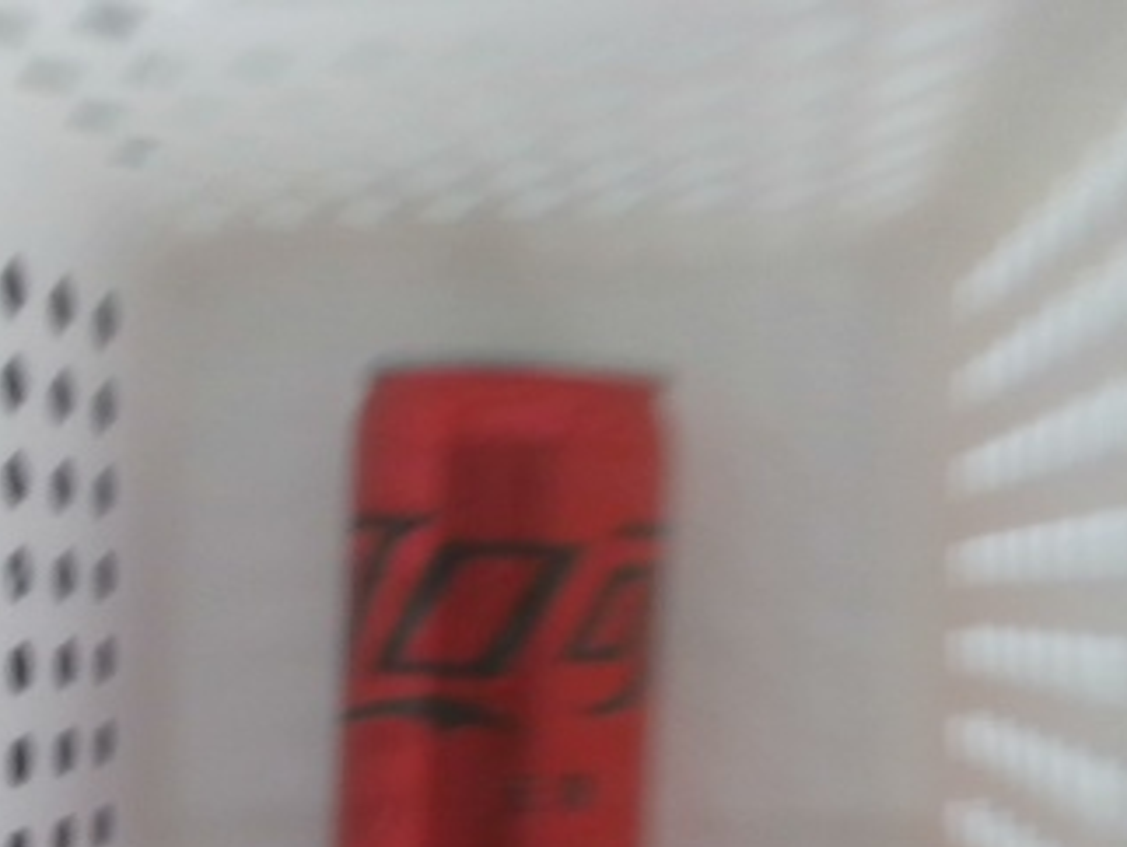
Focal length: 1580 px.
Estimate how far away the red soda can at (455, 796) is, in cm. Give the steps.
True size ~ 4.4 cm
Opposite edges: (342, 791), (642, 806)
Apparent size = sqrt((642 - 342)**2 + (806 - 791)**2) = 300 px
Depth = focal length * true size / apparent size = 1580 * 4.4 / 300 = 23.2 cm
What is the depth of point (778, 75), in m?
0.219
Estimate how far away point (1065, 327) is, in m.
0.225
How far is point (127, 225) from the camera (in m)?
0.266
